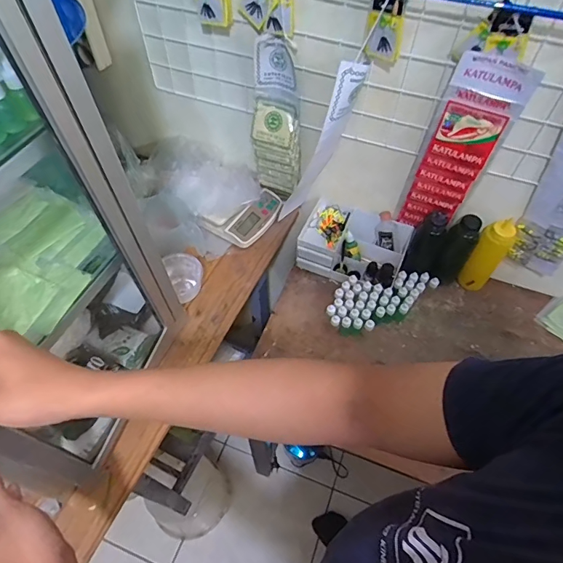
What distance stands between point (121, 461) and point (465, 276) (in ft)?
2.52

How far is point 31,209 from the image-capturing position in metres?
0.60

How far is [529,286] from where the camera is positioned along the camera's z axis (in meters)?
0.94

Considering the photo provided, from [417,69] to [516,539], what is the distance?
65.8cm

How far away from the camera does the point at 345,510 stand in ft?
4.41

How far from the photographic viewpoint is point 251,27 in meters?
0.71

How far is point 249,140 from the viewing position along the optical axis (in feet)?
3.00

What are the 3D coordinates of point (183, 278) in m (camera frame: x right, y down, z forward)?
(-0.199, -0.007, 0.859)

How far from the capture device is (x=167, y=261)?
2.768 feet

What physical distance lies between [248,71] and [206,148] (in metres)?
0.25

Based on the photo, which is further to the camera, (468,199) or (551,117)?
(468,199)

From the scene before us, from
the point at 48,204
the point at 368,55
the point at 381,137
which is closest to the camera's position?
the point at 48,204

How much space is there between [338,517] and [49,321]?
116.2 cm

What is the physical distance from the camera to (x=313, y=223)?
0.96m

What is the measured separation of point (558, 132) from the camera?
65.1 centimetres

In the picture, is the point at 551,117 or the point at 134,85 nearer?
the point at 551,117

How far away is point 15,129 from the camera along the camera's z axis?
1.385 ft

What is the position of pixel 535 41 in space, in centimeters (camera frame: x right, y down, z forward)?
(34.5, -32.7, 57.4)

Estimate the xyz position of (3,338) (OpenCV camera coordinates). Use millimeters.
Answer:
(-222, 45, 336)

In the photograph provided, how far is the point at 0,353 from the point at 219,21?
614mm

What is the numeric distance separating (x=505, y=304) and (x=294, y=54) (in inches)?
26.58

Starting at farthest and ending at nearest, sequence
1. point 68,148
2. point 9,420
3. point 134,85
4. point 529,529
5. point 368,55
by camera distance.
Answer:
point 134,85 > point 368,55 > point 68,148 > point 9,420 > point 529,529
